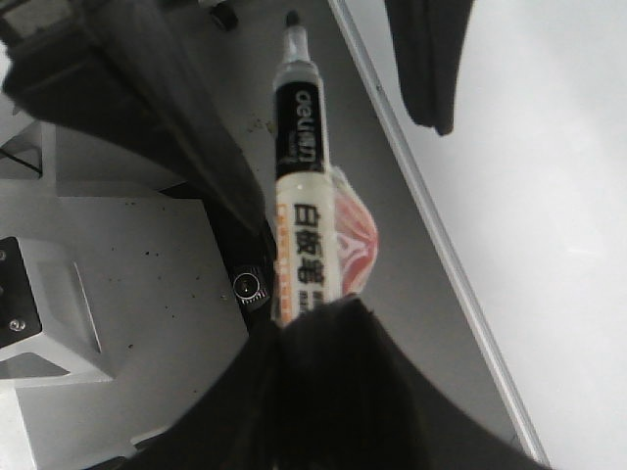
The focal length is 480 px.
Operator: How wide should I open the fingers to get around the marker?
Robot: Roughly 1.6cm.
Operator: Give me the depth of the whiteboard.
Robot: Roughly 32.6cm.
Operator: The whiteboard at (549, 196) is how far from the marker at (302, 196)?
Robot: Roughly 25.6cm.
